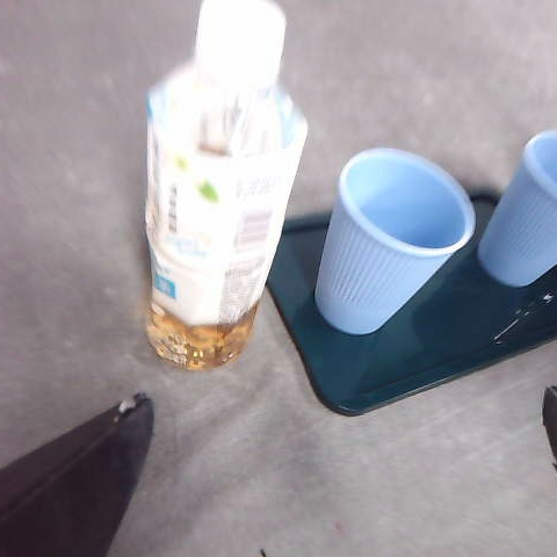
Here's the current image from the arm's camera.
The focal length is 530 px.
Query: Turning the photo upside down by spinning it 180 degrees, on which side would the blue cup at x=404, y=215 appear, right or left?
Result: left
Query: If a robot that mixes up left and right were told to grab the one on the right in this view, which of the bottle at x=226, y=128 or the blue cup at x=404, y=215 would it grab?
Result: the bottle
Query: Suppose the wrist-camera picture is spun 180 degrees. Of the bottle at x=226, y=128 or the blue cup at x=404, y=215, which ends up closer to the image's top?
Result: the blue cup
